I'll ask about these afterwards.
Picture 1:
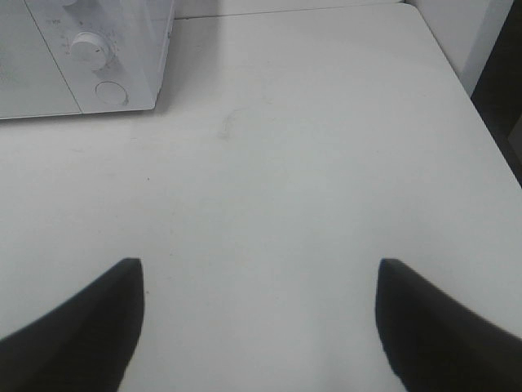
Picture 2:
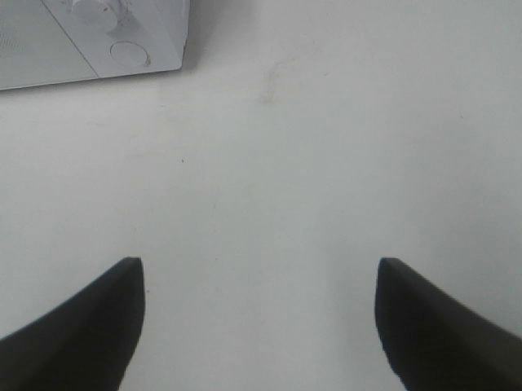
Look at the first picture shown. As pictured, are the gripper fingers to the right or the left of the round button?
right
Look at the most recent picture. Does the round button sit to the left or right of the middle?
left
